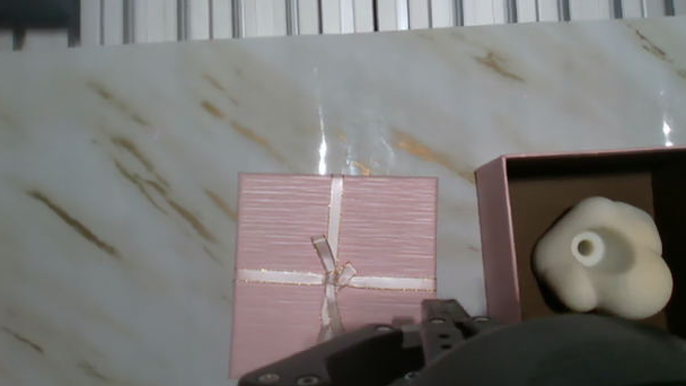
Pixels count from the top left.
Prompt: Depth to the spot at pixel 625,174, please. Answer in cm.
Response: 41.2 cm

Prompt: How far is the spot at pixel 406,253 from me, looking through this camera in cm?
Response: 38.8 cm

Prompt: Give me the range from the camera to the spot at pixel 236,87. Answer in cm.
Response: 42.1 cm

Prompt: depth of the spot at pixel 0,263
Answer in cm.
Response: 40.9 cm

Prompt: How far does the spot at pixel 463,63 lie from the point of view of this shot in cm?
Response: 42.2 cm

Prompt: Roughly how far is the spot at pixel 463,63 from the spot at pixel 236,87 in the actual scene in cm?
Response: 18.8 cm

Prompt: How far away does the spot at pixel 570,91 sit from the point where this was shot in cm?
Response: 42.0 cm

Prompt: the depth at the spot at pixel 309,224 in cm?
Response: 39.2 cm

